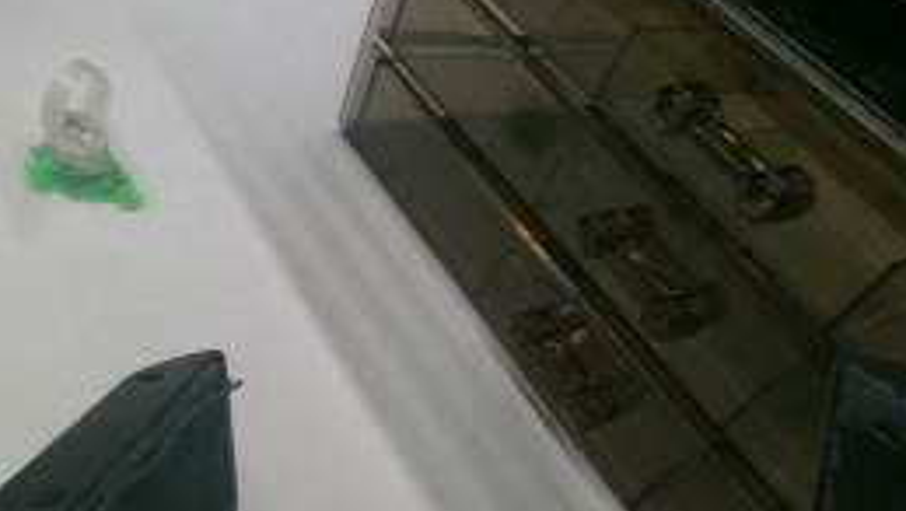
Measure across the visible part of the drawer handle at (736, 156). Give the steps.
True span ≈ 3.5 cm
Opposite edges: (664, 84), (795, 215)
Apparent span = √((795 - 664)² + (215 - 84)²) = 185 px
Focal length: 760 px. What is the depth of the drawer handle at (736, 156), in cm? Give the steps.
Distance from the camera = focal length × true span / apparent span = 760 × 3.5 / 185 = 14.4 cm
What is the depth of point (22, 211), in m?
0.184
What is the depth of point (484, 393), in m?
0.200
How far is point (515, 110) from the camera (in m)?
0.190
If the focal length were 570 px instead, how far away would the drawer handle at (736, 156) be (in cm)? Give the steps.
Distance from the camera = focal length × true span / apparent span = 570 × 3.5 / 185 = 10.8 cm
